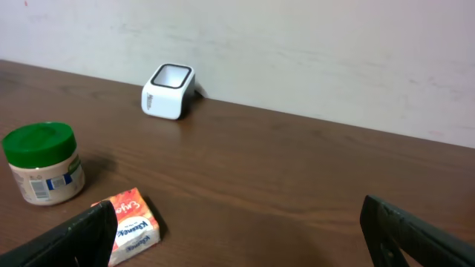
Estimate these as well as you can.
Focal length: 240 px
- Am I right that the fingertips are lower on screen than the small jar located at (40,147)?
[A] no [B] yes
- [B]
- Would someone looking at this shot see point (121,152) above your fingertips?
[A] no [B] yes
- [B]
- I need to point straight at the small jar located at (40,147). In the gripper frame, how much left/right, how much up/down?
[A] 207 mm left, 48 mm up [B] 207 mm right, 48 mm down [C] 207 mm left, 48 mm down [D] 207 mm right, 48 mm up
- [C]
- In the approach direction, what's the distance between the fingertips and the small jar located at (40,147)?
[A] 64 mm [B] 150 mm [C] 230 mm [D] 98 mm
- [B]
